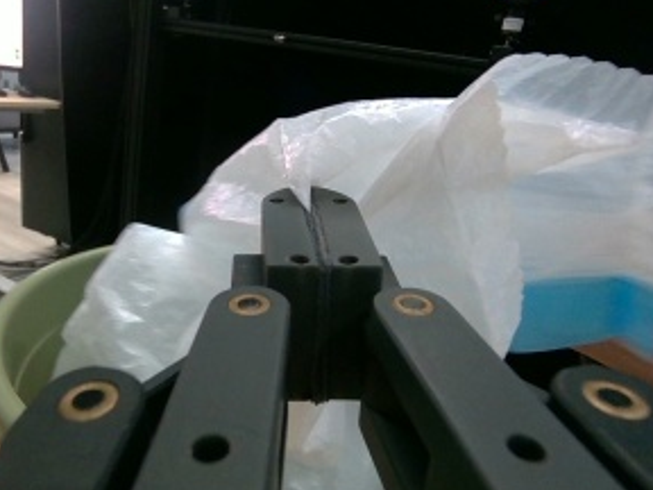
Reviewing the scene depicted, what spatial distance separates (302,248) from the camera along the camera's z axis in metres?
0.095

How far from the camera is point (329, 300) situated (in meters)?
0.090

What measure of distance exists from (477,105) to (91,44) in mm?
1686

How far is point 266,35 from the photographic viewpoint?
1.301 meters

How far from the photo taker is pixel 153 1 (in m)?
1.397

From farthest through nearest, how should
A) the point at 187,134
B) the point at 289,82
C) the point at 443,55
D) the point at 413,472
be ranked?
the point at 187,134 > the point at 289,82 > the point at 443,55 > the point at 413,472

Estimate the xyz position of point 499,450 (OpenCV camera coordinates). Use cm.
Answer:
(1.8, 2.1, 5.3)

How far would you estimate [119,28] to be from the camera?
1502mm

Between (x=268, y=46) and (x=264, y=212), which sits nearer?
(x=264, y=212)

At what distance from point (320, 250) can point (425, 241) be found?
0.049 m

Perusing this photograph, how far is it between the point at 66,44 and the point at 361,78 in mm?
943

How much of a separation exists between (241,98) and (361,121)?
1.423m

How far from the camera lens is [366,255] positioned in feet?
0.306

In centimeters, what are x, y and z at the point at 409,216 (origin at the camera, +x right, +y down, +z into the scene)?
(2.2, -0.8, 13.8)

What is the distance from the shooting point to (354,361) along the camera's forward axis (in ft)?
0.307

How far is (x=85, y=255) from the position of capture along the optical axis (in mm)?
250

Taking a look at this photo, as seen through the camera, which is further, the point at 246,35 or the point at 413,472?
the point at 246,35

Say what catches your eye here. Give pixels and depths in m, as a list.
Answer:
- bag (475, 200): 0.133 m
